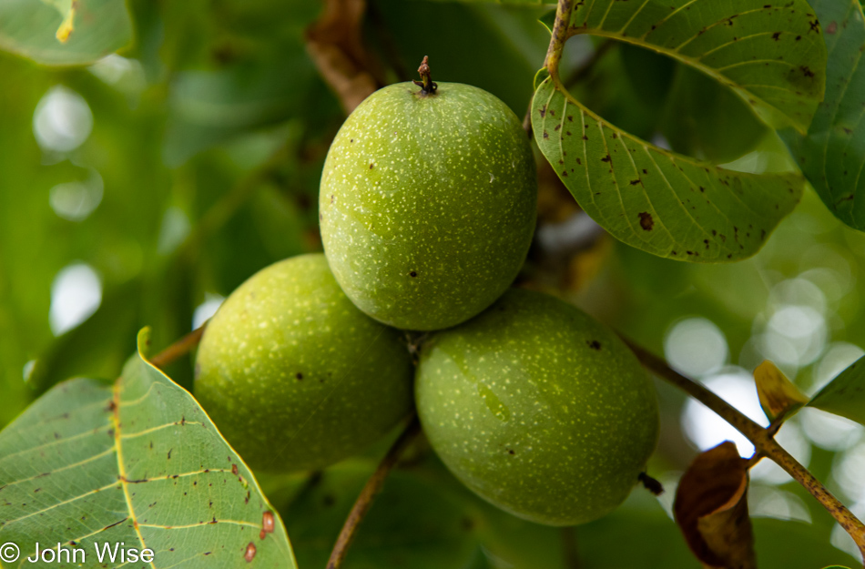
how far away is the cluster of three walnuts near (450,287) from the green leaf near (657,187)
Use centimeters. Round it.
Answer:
Best guess: 4 cm.
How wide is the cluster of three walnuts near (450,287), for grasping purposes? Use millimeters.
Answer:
I'd estimate 82 mm.
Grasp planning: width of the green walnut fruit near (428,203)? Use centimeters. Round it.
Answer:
4 cm
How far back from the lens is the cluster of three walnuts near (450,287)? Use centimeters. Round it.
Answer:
Roughly 17 cm.
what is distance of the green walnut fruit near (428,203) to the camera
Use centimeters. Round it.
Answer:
The camera is 16 cm from the green walnut fruit near (428,203).
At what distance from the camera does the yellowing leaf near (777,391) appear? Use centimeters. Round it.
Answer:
The camera is 18 cm from the yellowing leaf near (777,391).
